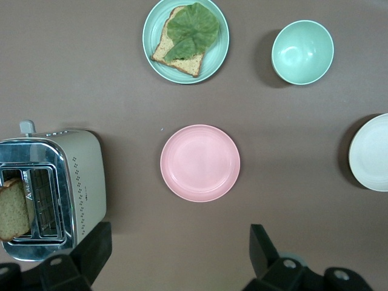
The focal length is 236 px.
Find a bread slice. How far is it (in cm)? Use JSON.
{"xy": [12, 209], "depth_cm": 42.8}
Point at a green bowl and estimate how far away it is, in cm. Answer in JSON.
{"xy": [302, 51], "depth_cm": 54.2}
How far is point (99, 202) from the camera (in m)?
0.565
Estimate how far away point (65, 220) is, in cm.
45.6
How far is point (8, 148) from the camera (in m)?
0.429
